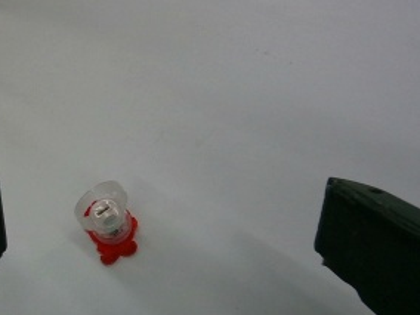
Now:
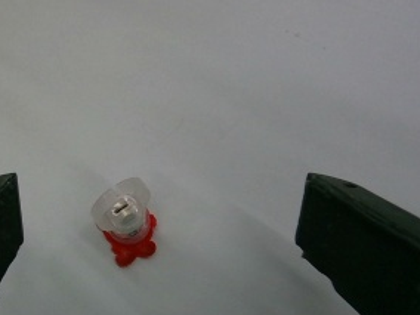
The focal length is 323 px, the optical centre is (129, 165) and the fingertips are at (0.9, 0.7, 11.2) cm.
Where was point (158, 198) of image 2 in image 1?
[140, 202]
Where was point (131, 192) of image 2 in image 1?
[109, 194]
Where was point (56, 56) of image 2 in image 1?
[50, 81]
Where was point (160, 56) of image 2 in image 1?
[143, 77]
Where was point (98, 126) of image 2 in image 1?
[85, 140]
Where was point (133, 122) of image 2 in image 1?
[117, 135]
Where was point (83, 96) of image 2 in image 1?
[72, 115]
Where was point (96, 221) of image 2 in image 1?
[82, 223]
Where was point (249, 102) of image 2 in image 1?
[225, 115]
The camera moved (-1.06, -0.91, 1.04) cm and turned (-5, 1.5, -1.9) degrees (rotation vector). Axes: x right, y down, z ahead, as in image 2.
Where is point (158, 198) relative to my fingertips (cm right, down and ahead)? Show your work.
Same point in image 1: (140, 202)
Lens distortion: small
Without the rotation = (140, 202) rotated by (5, -1.5, 1.9) degrees = (131, 174)
Disparity in x = 131 − 158 = -27 px
Pixels from centre = 131 − 129 = 2 px
Depth = (focal length × move right − pixels from centre × move ahead) ÷ disparity = (323 × (-1.06) − 2 × 1.04) ÷ (-27) = (-342.38 − 2.08) ÷ (-27) = -344.46 ÷ (-27) = 12.8 cm
Right of the camera = (x − centre x) × depth ÷ focal length = (158 − 129) × 12.8 ÷ 323 = 1.1 cm
Down from the camera = (y − centre y) × depth ÷ focal length = (198 − 165) × 12.8 ÷ 323 = 1.3 cm
Offset = (right, down, depth) − fingertips = (1.1, 1.3, 12.8) − (0.9, 0.7, 11.2) = (0.2, 0.6, 1.6) cm
Would the fingertips close on that exact spot? maybe
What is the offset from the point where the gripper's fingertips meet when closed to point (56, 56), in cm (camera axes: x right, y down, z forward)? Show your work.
Same point in image 1: (50, 81)
Lens distortion: small
Without the rotation = (50, 81) rotated by (5, -1.5, 1.9) degrees = (42, 47)
Disparity in x = 42 − 56 = -14 px
Pixels from centre = 42 − 129 = -87 px
Depth = (focal length × move right − pixels from centre × move ahead) ÷ disparity = (323 × (-1.06) − (-87) × 1.04) ÷ (-14) = (-342.38 − (-90.48)) ÷ (-14) = -251.9 ÷ (-14) = 18.0 cm
Right of the camera = (x − centre x) × depth ÷ focal length = (56 − 129) × 18.0 ÷ 323 = -4.1 cm
Down from the camera = (y − centre y) × depth ÷ focal length = (56 − 165) × 18.0 ÷ 323 = -6.1 cm
Offset = (right, down, depth) − fingertips = (-4.1, -6.1, 18.0) − (0.9, 0.7, 11.2) = (-5.0, -6.8, 6.8) cm
Would the fingertips close on that exact spot? no
